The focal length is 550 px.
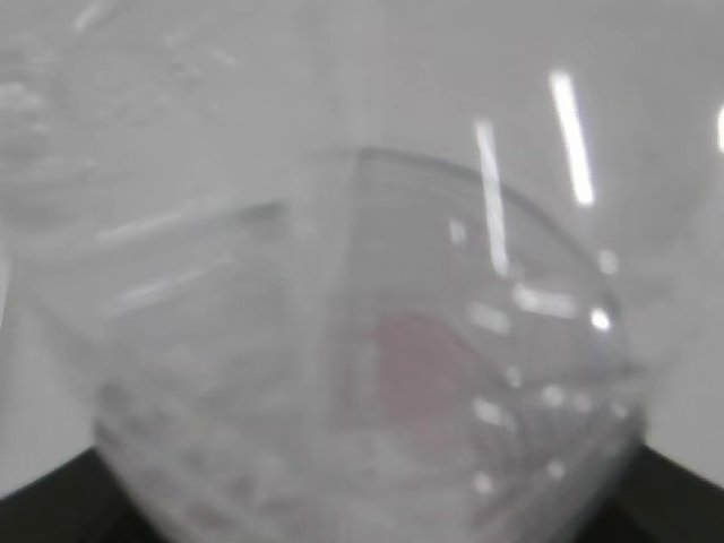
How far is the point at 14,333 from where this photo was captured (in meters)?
0.451

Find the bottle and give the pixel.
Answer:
[339,338]

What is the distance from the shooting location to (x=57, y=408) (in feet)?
1.423

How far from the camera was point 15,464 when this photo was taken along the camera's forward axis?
16.73 inches

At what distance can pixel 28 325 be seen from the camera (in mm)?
451
